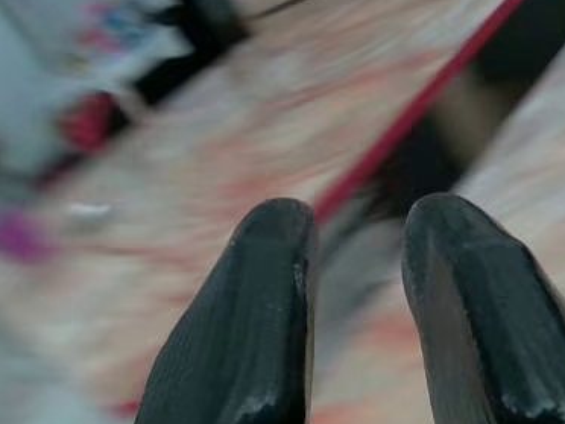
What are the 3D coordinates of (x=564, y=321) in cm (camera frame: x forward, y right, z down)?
(6.4, 3.0, 1.1)

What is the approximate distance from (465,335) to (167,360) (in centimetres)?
3.2

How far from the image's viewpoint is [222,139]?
0.931 meters

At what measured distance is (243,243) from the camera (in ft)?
0.264

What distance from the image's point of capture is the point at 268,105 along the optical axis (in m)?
0.959

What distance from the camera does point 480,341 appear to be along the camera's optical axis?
0.208 ft

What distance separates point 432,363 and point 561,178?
1.074 ft

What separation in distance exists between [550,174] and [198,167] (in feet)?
1.870

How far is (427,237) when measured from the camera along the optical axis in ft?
0.276

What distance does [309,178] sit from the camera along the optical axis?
62.7 cm

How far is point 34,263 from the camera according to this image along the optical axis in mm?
899

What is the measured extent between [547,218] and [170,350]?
0.323m

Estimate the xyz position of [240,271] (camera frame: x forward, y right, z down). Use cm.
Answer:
(7.4, -0.5, 0.7)

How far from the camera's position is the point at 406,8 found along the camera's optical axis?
99.8 cm

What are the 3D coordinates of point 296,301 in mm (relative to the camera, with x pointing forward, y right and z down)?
(69, 2, 10)

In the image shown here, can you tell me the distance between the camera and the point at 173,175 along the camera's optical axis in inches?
35.79

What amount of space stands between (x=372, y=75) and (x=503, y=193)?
457 millimetres
